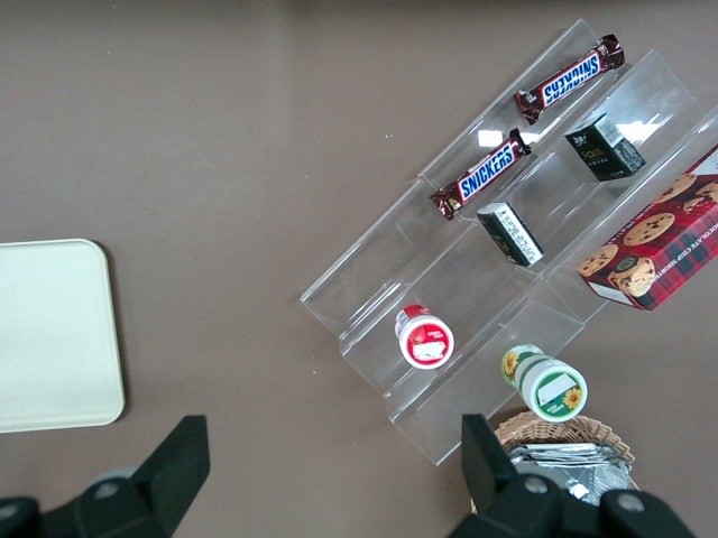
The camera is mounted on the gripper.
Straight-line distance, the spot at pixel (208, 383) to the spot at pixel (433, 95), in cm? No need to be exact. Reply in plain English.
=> A string stretched from the spot at pixel (208, 383) to the spot at pixel (433, 95) would measure 49cm.
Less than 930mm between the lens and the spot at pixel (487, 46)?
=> yes
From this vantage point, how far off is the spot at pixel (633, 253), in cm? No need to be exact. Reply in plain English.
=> The spot at pixel (633, 253) sits 39cm from the camera.
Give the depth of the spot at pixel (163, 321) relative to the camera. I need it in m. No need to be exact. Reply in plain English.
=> The distance between the lens and the spot at pixel (163, 321) is 0.60m.
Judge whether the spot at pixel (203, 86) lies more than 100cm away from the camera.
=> no
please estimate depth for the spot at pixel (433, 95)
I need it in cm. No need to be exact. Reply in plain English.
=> From the viewpoint of this photo, the spot at pixel (433, 95) is 58cm away.
